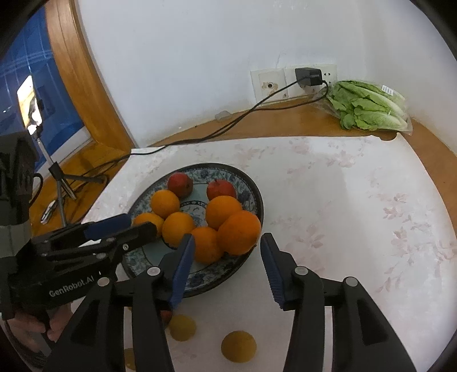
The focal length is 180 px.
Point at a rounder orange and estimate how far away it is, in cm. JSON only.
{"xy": [221, 207], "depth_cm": 15.5}
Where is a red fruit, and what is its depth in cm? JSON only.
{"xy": [218, 187], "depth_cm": 18.0}
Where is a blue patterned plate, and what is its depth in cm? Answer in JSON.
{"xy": [203, 278], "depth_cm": 14.0}
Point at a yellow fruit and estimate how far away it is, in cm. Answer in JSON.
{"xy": [178, 224], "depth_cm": 15.8}
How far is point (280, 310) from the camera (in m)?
0.114
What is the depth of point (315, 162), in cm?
21.7
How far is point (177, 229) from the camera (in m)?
0.156
